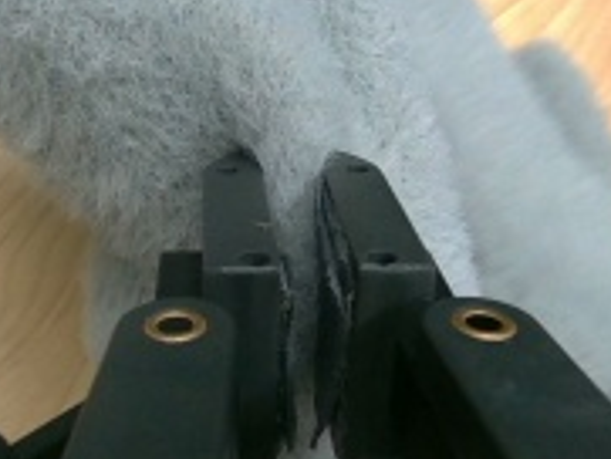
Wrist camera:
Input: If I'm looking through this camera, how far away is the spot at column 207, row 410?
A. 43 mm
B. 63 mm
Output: B
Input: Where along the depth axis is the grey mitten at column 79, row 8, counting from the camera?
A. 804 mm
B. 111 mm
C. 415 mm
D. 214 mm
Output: B
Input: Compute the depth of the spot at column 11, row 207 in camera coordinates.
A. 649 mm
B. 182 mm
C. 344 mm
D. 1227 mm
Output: B
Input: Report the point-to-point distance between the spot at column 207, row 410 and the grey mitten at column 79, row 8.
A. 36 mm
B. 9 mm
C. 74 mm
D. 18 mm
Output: C
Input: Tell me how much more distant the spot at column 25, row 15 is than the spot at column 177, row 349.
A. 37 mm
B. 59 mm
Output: A
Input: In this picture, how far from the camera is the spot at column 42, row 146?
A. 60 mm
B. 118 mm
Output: B
